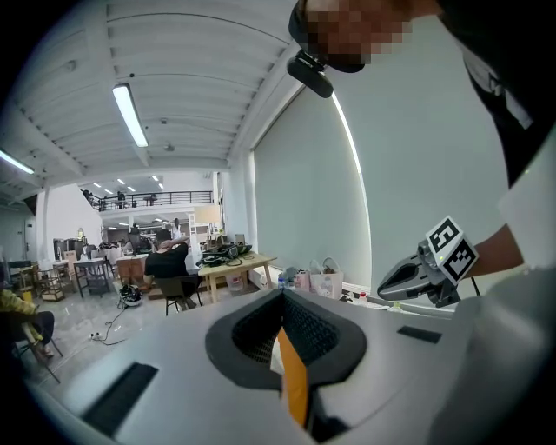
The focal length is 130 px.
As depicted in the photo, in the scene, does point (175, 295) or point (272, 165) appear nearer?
point (175, 295)

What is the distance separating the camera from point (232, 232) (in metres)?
3.108

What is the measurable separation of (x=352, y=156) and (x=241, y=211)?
199.3cm

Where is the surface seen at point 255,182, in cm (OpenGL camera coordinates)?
(-43.1, 70.6, -214.3)

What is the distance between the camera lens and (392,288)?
0.637 feet

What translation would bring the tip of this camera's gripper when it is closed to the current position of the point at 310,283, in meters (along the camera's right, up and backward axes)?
(0.252, -0.475, -0.994)

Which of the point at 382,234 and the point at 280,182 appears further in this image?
the point at 280,182

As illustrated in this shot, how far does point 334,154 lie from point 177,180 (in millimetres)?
5839

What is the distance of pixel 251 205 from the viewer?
2.138 meters

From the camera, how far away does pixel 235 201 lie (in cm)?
259.7

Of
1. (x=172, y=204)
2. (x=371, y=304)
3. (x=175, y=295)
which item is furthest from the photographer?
(x=172, y=204)

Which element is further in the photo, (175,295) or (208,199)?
(208,199)

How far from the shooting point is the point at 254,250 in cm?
216.8

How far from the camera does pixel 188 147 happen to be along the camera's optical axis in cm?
205.4

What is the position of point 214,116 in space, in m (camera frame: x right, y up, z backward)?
(-1.012, 1.626, -1.527)

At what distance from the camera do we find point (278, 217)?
5.528 ft

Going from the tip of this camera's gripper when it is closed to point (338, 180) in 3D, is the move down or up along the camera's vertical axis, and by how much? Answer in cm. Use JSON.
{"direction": "up", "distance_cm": 39.5}

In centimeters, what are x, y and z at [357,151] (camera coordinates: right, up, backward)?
(52.2, 50.3, -76.4)

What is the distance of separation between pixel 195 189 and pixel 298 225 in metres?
4.945

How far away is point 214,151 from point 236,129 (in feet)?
2.778

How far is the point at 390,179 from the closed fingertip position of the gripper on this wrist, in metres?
0.878

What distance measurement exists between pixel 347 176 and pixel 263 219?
4.583 feet

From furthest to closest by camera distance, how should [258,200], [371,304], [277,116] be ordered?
[258,200] > [277,116] > [371,304]

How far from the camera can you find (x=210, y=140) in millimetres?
2052

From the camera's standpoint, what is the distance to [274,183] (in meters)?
1.663

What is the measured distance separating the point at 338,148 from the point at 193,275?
1.963 meters

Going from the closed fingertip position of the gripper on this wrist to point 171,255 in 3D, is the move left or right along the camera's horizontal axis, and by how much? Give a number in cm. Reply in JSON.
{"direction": "left", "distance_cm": 112.3}
